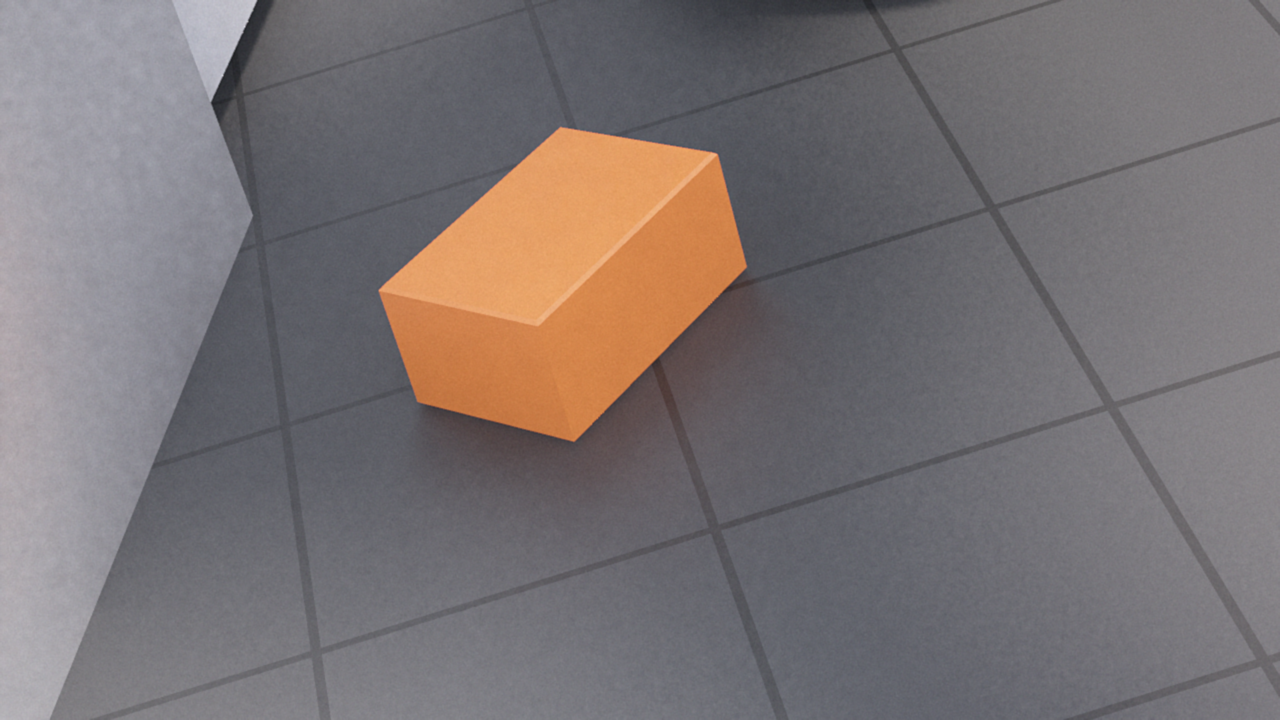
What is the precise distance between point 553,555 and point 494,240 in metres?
0.055

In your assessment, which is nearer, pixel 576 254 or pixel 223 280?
pixel 576 254

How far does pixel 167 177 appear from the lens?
1.479ft

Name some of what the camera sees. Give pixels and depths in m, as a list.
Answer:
- block [565,281]: 0.402 m

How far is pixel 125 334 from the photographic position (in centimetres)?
42.6

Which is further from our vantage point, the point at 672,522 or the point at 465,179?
the point at 465,179

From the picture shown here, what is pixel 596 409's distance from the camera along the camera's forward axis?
410 millimetres

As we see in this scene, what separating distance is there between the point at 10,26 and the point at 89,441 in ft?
0.203

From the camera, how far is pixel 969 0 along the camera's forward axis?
48.9 cm

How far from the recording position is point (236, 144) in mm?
510

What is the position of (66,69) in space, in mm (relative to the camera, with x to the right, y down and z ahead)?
(-87, -44, 418)

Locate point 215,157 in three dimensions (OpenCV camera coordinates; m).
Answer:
(-0.073, -0.035, 0.473)

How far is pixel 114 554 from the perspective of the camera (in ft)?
1.352

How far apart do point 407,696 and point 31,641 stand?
0.179ft

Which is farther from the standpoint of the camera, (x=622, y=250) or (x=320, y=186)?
(x=320, y=186)

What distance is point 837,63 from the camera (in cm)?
48.2

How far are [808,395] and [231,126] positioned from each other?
159mm

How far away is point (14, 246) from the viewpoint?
392 mm
